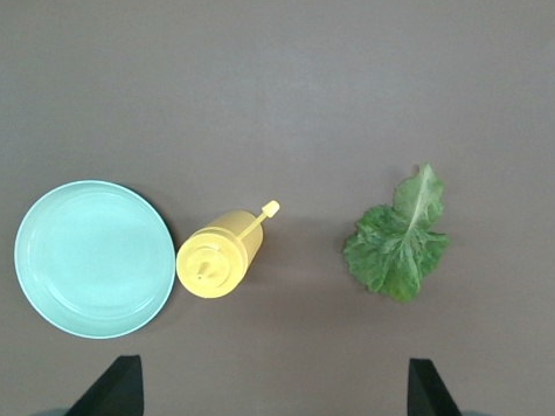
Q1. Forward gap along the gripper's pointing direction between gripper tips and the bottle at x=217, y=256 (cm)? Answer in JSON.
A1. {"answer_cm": 23.5}

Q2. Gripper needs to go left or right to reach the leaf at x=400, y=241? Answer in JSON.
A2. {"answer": "right"}

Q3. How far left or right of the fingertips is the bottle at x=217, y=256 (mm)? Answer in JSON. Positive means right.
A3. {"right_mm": -68}

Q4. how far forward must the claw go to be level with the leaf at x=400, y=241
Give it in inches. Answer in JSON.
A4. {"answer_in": 15.4}

